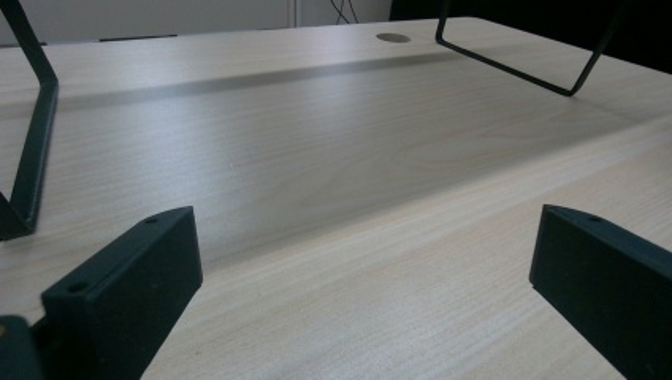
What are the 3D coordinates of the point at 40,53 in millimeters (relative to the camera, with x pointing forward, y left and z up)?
(343, 297, 138)

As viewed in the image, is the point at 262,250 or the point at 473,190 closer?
the point at 262,250

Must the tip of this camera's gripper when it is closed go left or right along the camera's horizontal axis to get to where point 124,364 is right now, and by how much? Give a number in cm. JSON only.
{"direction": "left", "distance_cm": 4.8}

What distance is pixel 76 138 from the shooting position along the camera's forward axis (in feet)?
0.94

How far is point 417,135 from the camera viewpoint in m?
0.33

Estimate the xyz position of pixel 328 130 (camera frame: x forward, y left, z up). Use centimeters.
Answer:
(32.7, 0.7, 5.7)

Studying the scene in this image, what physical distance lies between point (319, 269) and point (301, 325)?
0.116 ft

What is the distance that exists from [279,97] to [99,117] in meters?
0.17

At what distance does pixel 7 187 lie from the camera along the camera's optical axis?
23.3cm

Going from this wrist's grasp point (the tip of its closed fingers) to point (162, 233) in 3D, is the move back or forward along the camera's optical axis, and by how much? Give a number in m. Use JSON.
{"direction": "back", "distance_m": 0.039}

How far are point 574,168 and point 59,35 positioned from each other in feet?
5.76

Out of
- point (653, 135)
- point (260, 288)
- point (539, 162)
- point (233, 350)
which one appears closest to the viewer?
point (233, 350)

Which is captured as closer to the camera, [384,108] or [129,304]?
[129,304]

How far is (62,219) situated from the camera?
215mm

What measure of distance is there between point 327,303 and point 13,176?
0.24m

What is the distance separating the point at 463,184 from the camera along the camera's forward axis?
27.3cm

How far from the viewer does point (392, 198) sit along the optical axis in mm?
254

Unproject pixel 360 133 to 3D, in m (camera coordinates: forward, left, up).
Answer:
(0.326, -0.023, 0.054)

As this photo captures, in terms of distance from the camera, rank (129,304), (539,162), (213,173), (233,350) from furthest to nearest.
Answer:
(539,162)
(213,173)
(233,350)
(129,304)

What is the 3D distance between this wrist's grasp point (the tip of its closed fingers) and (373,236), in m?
0.11

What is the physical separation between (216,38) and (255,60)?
0.12 metres

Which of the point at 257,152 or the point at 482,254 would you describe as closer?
the point at 482,254

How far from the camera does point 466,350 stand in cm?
16.6

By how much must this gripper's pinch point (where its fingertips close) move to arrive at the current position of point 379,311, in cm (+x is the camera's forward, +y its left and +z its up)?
(6.6, -1.3, -5.6)

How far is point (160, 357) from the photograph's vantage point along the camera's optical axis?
154 millimetres

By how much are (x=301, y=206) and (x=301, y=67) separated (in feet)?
0.93

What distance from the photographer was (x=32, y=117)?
301 mm
